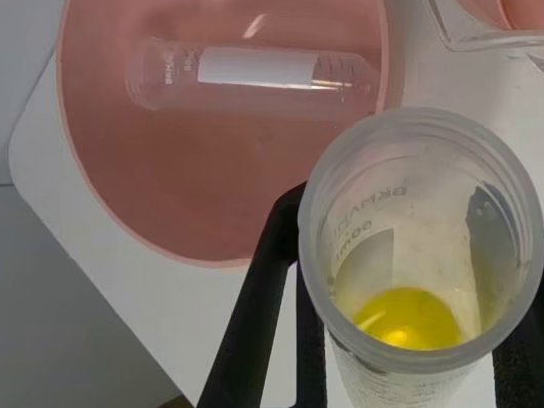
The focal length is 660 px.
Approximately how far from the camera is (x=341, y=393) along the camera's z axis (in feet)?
1.053

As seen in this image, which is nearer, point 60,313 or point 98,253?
point 98,253

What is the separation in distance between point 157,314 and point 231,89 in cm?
15.6

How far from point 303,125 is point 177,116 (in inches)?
2.34

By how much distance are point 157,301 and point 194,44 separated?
154 mm

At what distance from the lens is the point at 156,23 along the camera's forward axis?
1.016ft

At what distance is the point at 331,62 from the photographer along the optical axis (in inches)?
10.31

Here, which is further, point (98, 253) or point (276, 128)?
point (98, 253)

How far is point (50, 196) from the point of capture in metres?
0.411

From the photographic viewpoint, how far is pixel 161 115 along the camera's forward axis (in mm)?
315

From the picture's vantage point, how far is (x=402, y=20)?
0.289m

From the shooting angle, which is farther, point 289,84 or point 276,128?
point 276,128

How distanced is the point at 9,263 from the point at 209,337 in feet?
0.688

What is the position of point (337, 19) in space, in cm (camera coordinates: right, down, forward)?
(3.0, -8.1, 29.2)

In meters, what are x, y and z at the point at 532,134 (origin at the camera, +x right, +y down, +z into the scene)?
(0.108, -0.029, 0.264)

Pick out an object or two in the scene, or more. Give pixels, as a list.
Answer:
- empty clear tube [256, 75]

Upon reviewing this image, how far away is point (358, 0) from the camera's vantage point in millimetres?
280

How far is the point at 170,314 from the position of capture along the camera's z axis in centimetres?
37.3
